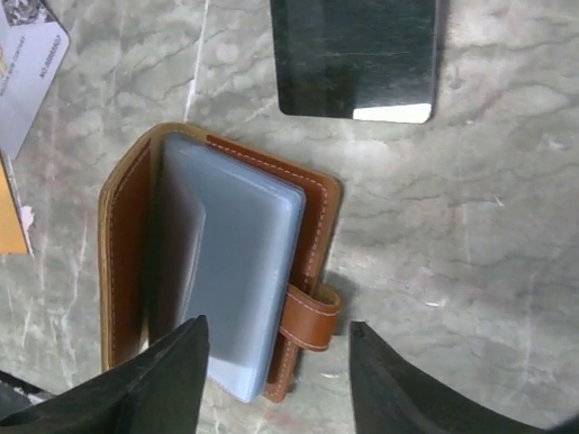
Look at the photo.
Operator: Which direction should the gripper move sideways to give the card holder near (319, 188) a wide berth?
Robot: left
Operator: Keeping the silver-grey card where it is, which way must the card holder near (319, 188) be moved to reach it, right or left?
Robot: left
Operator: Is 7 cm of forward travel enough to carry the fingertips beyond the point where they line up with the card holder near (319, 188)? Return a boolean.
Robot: true
